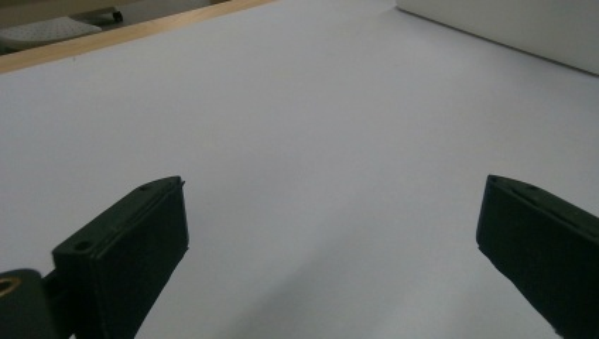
camera-to-spot at pixel column 214, row 102 distance (millimetres) ... 259
distance camera to the spot at pixel column 60, row 24 (millimetres) ... 1435
the spot at pixel column 363, row 117 depth from viewpoint (millimetres) ... 252
depth reading for the spot at pixel column 264, row 187 (millimetres) ... 197
the spot at pixel column 506, row 88 vs the spot at pixel column 165, row 28 closest ... spot at pixel column 506, row 88
